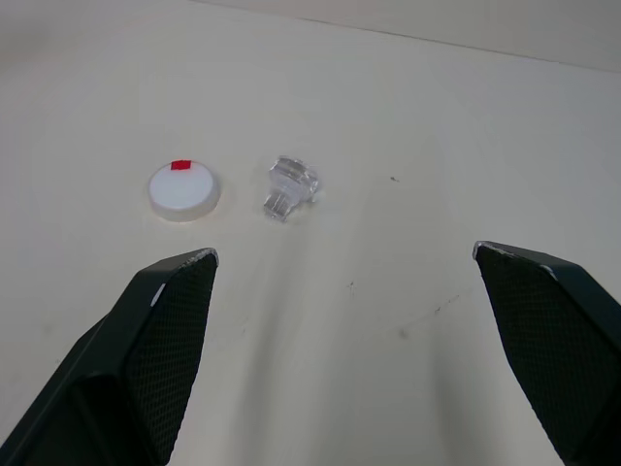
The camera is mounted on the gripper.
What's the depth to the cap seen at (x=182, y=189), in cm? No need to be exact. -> 22 cm.
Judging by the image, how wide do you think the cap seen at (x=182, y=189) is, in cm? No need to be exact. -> 4 cm.
